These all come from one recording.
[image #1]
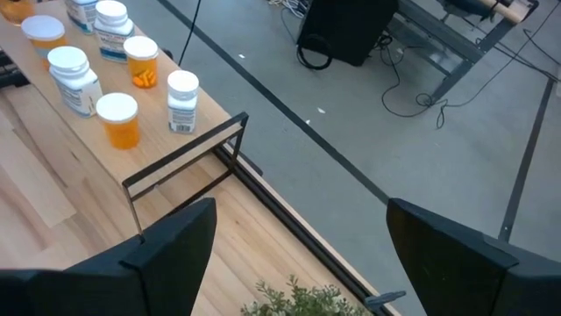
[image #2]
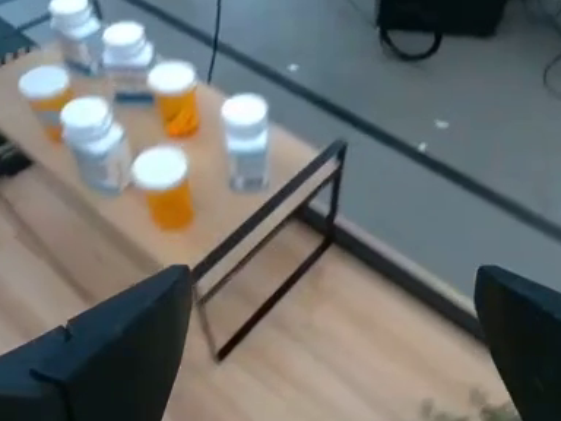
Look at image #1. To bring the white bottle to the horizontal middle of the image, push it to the right.
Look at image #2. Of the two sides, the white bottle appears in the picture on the left.
